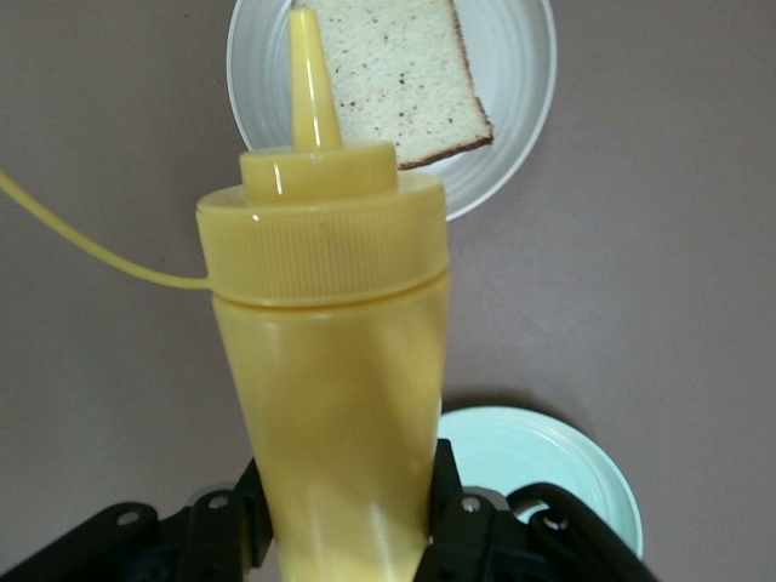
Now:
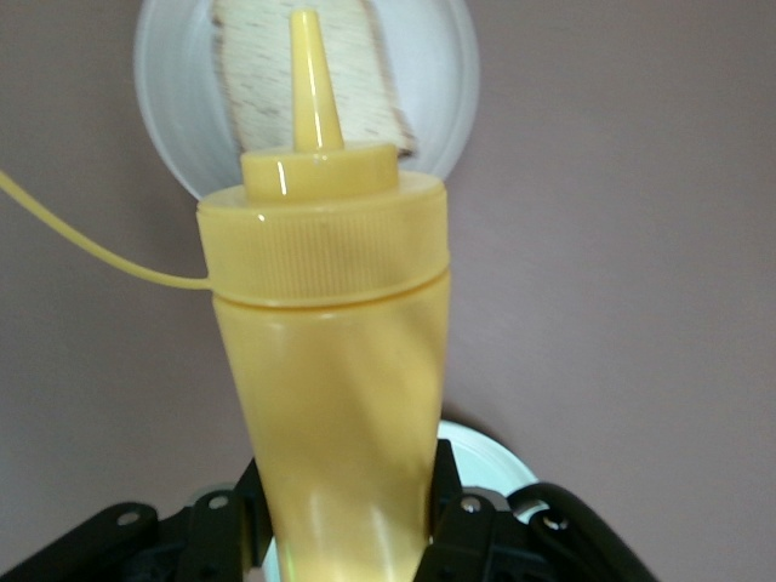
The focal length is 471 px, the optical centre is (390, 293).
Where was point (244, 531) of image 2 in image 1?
on the gripper
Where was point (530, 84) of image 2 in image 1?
[611, 64]
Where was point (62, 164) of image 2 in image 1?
[156, 163]
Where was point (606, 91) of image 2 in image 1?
[694, 67]
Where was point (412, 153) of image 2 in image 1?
[492, 140]
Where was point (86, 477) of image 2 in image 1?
[179, 456]
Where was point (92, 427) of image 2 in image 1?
[184, 410]
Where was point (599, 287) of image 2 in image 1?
[684, 273]
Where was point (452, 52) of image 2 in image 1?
[531, 36]
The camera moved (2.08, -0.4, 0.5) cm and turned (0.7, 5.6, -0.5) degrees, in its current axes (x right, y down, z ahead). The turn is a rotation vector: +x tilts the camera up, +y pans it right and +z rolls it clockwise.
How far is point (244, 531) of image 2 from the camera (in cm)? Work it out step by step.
Match in image 1: it moves with the camera, so can't triangulate
Estimated depth ≈ 11.3 cm
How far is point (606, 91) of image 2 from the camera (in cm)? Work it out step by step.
Match in image 1: (694, 67)
Lens distortion: small
Corrected for the turn = (694, 67) rotated by (-0.7, -5.6, 0.5) degrees = (633, 89)
Parallax in x = 633 - 606 = 27 px
Pixels from centre = 633 - 390 = 243 px
Depth = (focal length · move right - pixels from centre · move ahead) / parallax = (471 · 2.08 - 243 · 0.5) / 27 = (979.68 - 121.5) / 27 = 858.18 / 27 = 31.8 cm
